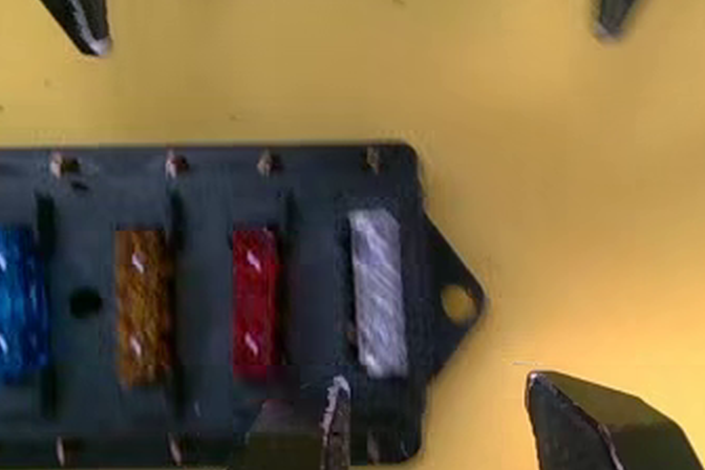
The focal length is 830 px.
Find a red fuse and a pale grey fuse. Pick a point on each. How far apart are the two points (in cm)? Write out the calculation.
Red fuse: at (252, 246), depth: about 12.9 cm
Pale grey fuse: at (374, 231), depth: about 12.9 cm
Offset in the image plane: about 1.9 cm
Depth offset = 12.9 - 12.9 = 0.0 cm
Total distance = sqrt(offset in the image plane^2 + depth offset^2) = sqrt(1.9^2 + 0.0^2) = 1.9 cm
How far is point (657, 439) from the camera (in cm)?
7.5
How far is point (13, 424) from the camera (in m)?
0.13
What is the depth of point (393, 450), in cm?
13.2
